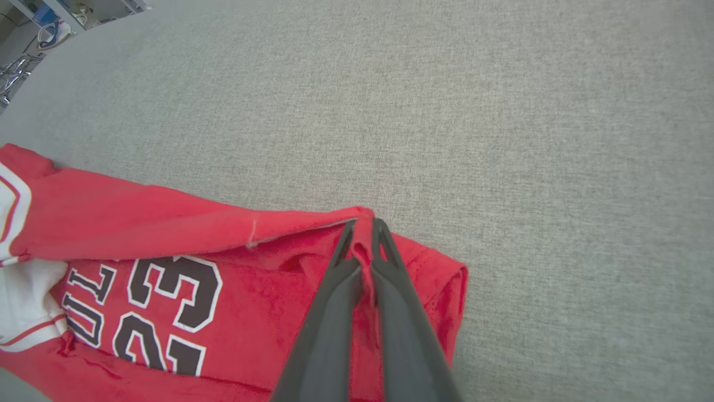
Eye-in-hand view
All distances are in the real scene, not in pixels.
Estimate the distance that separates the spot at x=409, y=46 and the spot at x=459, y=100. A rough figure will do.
6 cm

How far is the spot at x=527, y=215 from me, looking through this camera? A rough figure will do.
13 cm

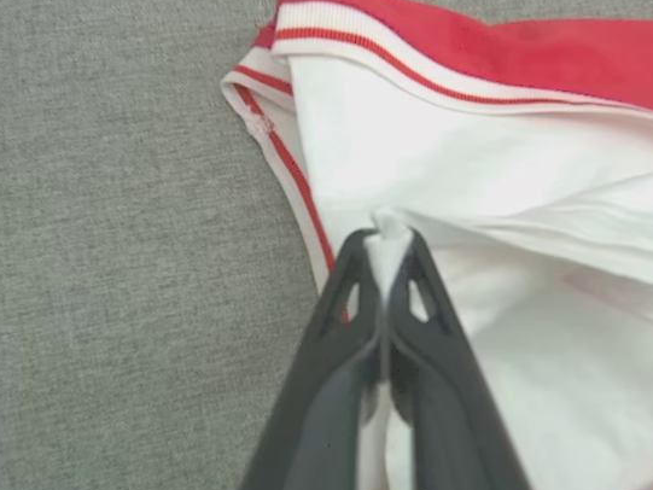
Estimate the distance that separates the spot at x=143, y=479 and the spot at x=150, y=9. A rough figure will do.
15 cm

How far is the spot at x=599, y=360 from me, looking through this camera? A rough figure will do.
17 cm

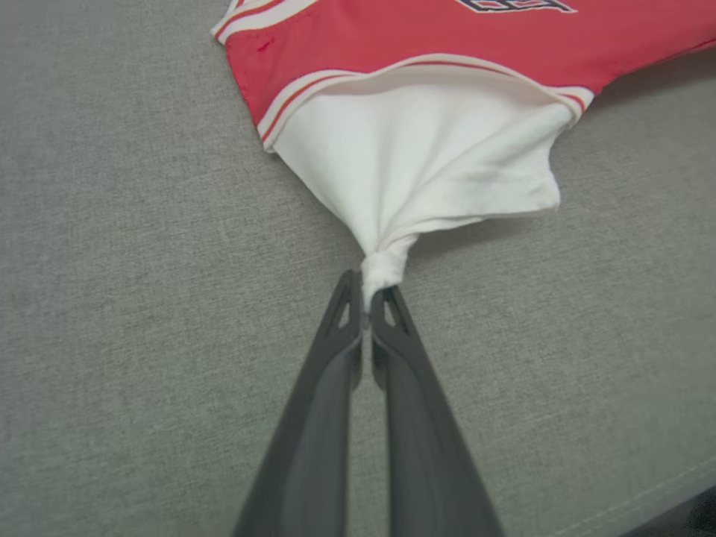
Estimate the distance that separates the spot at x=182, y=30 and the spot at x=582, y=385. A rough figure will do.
28 cm

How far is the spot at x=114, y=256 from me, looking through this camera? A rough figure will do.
15 cm

